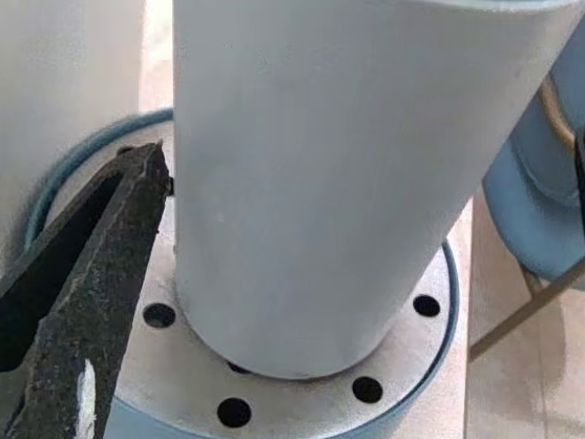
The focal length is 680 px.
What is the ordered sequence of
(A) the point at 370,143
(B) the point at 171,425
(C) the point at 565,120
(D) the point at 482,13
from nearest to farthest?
1. (D) the point at 482,13
2. (A) the point at 370,143
3. (B) the point at 171,425
4. (C) the point at 565,120

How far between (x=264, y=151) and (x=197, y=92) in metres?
0.017

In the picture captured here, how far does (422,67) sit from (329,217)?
3.8 cm

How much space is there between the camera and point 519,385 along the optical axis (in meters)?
1.183

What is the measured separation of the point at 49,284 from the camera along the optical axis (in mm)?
102

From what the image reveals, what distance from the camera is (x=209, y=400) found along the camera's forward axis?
171 mm

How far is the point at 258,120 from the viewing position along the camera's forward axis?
120mm

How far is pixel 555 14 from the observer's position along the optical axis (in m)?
0.100

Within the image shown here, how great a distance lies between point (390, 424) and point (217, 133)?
0.098m

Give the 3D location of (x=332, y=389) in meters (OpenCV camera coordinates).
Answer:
(0.011, 0.044, 0.180)

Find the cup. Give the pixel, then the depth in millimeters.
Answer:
[358, 112], 111 millimeters

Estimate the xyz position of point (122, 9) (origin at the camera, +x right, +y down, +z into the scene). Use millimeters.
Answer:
(-47, -59, 194)

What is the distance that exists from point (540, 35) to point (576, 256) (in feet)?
2.635

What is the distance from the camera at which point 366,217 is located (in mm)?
130

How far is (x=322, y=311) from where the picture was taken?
153 millimetres

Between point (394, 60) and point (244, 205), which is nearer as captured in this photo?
point (394, 60)

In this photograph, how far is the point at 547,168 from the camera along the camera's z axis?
80.4 centimetres

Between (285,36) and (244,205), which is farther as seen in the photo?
(244,205)
